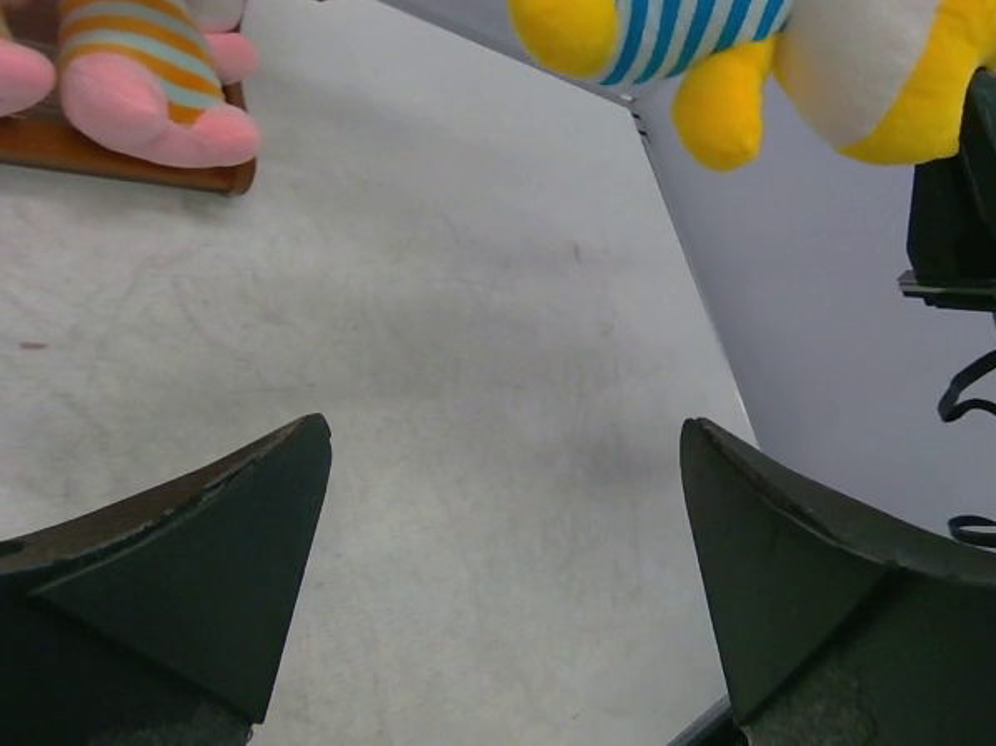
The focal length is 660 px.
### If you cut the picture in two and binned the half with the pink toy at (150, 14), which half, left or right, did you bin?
left

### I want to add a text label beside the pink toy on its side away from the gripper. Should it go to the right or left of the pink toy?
left

